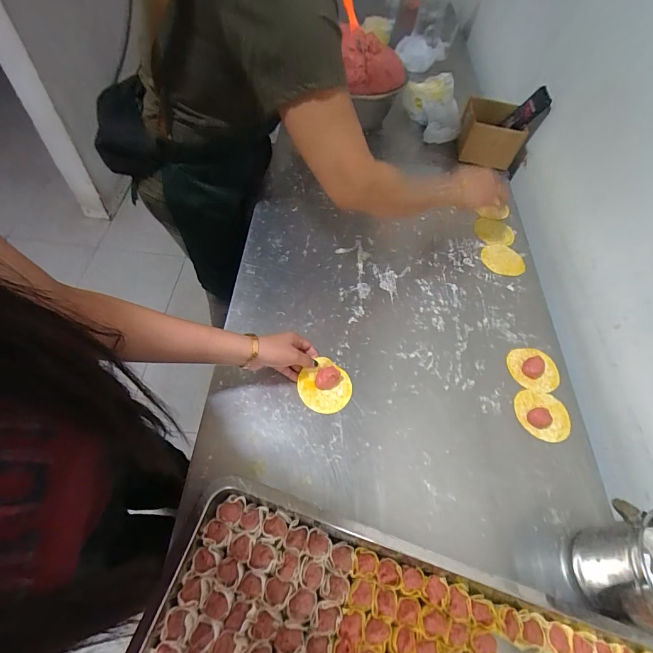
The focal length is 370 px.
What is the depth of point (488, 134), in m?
0.862
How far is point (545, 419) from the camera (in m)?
0.581
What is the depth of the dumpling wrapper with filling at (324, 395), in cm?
57.0
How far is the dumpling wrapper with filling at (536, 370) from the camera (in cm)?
64.1
